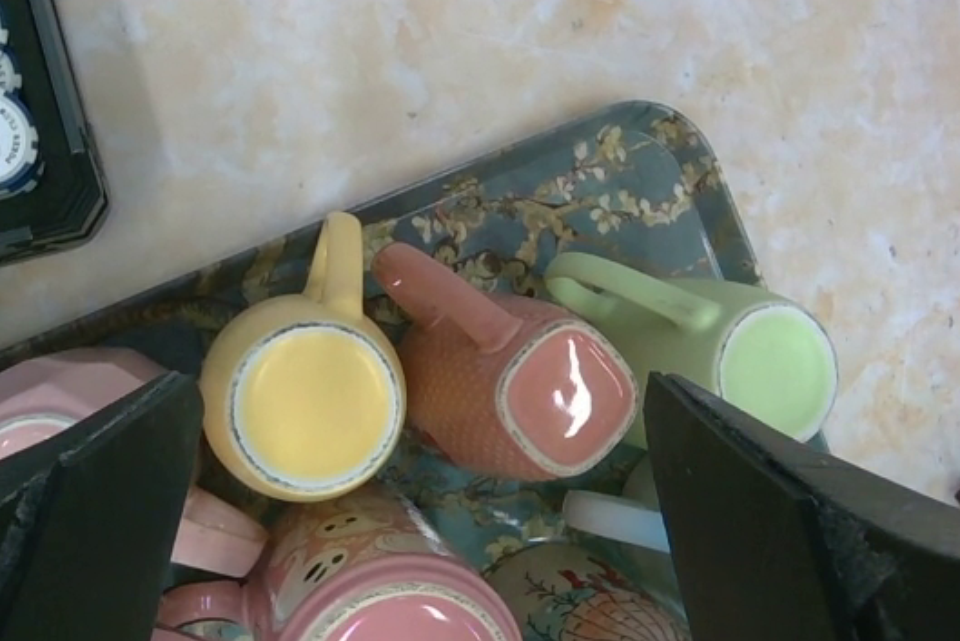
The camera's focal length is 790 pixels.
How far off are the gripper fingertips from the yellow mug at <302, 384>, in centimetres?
11cm
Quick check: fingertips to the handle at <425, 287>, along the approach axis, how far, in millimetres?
112mm
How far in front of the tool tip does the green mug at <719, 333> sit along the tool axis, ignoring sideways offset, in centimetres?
10cm
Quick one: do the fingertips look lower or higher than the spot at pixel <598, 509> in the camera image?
higher
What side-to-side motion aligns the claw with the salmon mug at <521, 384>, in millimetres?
35mm right
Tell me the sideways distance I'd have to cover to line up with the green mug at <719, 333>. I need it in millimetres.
112mm right
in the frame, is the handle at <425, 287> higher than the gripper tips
yes
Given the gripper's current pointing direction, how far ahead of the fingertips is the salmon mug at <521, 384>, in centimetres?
7cm
